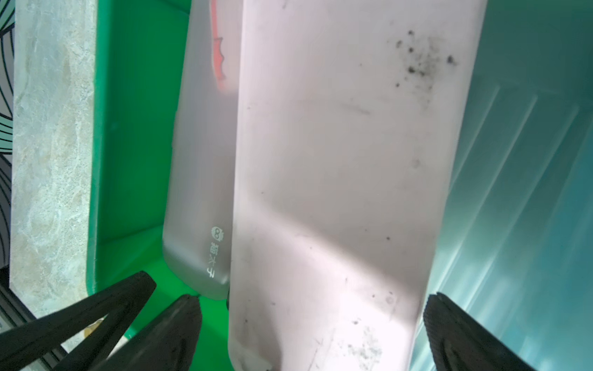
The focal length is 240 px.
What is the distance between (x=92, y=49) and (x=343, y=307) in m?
0.262

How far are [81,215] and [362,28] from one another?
30.1 cm

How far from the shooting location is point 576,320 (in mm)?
107

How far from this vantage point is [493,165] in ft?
0.348

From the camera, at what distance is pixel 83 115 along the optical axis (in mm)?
217

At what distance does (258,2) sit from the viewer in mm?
86

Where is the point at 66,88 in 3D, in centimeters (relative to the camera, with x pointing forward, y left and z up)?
(21.8, 20.9, 8.3)

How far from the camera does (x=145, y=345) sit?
74mm

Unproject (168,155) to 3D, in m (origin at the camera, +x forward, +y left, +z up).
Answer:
(0.180, 0.096, 0.022)

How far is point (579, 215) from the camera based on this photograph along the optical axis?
9.9 centimetres

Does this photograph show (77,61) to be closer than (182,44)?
No

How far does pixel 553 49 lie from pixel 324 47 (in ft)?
0.316

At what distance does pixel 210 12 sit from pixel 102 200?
13.1cm

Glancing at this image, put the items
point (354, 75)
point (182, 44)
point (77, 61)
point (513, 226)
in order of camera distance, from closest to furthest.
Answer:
point (354, 75), point (513, 226), point (182, 44), point (77, 61)

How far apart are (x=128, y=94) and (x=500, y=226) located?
216 millimetres

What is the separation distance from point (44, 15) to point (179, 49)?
0.160m

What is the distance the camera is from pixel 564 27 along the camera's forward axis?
3.48 inches

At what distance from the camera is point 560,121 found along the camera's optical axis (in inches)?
3.72

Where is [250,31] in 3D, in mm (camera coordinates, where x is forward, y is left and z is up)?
(89, 18, 55)

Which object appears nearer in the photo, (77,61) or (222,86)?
(222,86)

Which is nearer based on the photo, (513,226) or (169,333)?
(169,333)

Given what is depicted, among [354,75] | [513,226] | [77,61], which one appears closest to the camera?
[354,75]

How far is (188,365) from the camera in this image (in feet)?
0.328
